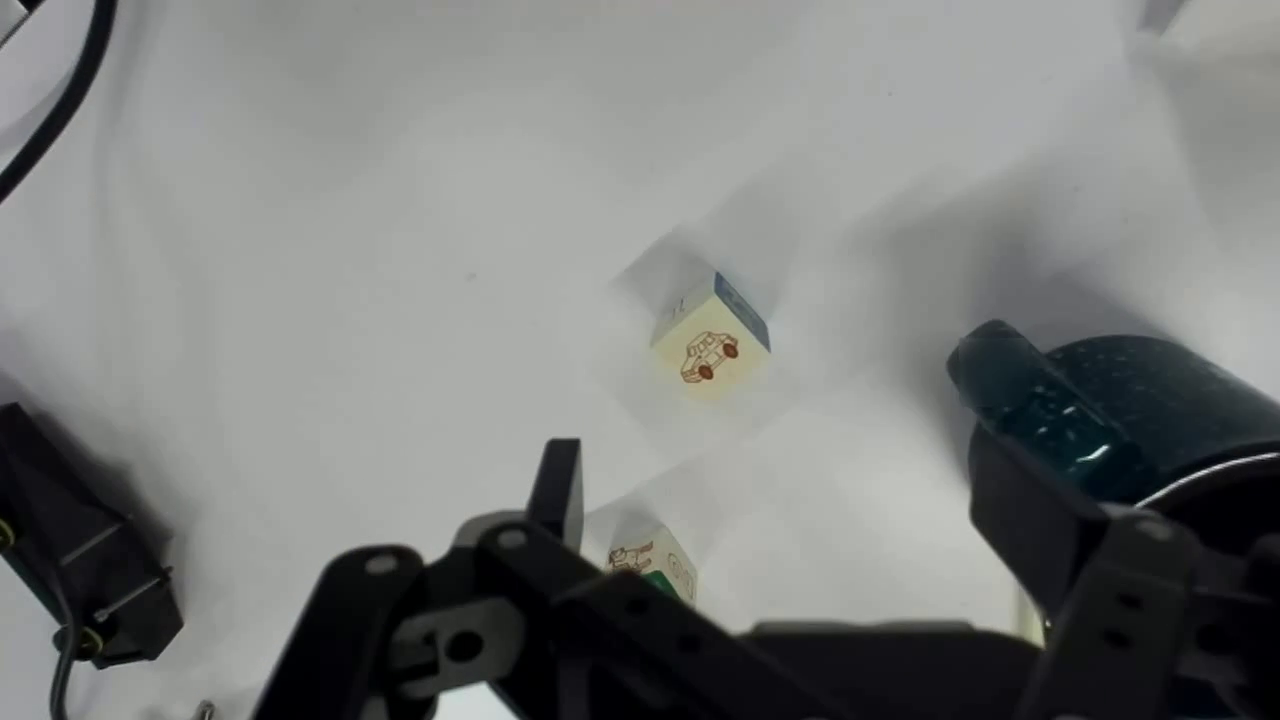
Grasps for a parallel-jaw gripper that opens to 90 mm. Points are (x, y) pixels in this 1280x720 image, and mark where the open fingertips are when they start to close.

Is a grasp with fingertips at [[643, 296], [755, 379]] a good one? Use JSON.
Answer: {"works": true}

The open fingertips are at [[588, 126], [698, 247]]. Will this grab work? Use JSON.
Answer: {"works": false, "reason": "misses"}

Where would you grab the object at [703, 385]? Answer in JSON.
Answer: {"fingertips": [[657, 373], [767, 282]]}

